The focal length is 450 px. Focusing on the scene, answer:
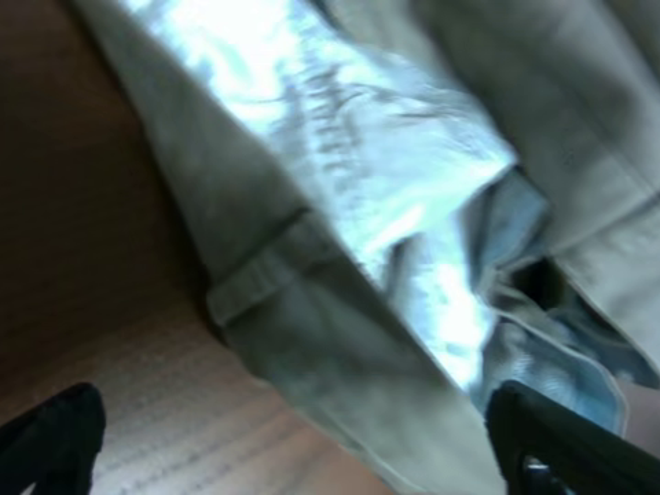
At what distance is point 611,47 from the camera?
0.14 meters

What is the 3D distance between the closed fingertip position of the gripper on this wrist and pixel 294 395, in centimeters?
2.9

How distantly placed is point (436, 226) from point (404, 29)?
7.8cm

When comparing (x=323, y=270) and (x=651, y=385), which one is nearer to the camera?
(x=323, y=270)

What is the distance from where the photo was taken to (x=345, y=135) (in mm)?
148

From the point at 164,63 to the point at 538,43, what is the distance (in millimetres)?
124

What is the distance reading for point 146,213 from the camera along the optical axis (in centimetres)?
13.2

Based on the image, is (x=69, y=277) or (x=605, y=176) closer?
(x=69, y=277)

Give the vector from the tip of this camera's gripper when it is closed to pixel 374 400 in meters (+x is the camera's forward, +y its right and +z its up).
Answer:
(0.020, 0.019, -0.005)

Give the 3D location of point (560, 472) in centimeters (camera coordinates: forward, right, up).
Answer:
(7.5, 3.7, -3.7)

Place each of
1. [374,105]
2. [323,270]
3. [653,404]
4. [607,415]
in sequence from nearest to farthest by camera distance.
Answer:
[323,270] → [374,105] → [607,415] → [653,404]

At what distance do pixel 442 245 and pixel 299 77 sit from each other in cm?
8.4

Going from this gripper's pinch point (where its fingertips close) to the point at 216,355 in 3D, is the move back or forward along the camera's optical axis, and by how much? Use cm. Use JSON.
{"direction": "forward", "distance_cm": 4.7}

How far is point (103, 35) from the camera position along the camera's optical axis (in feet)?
0.41

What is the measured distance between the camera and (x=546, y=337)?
7.35 inches

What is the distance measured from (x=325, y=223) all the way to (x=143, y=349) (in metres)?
0.07

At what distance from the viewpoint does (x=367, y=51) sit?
16.8 cm

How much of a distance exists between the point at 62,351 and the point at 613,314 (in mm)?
183

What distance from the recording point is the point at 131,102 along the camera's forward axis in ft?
0.43

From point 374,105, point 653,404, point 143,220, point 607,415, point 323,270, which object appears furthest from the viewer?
point 653,404

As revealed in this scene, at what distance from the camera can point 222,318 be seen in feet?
0.42

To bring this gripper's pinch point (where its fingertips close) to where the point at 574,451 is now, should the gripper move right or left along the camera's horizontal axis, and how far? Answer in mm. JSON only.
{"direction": "right", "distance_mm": 45}

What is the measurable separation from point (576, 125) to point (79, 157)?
0.16 metres

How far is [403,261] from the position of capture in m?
0.17

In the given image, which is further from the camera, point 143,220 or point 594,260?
point 594,260

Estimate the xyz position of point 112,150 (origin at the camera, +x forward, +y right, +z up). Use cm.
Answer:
(12.9, -6.5, 2.9)

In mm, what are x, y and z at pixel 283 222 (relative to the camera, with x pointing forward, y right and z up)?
(108, -11, 6)
